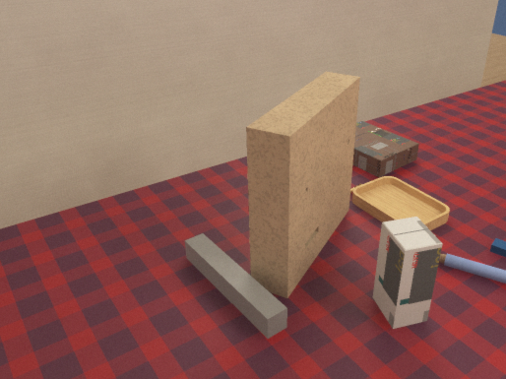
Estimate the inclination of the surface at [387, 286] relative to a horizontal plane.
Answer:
90 deg
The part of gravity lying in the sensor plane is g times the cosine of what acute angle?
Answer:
30 deg
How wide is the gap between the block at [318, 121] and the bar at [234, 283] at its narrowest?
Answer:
0.7 cm
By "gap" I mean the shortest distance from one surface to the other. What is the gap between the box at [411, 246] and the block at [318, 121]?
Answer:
7.8 cm
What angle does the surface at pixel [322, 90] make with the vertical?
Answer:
90 deg
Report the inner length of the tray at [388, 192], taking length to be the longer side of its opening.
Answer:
10.7 cm
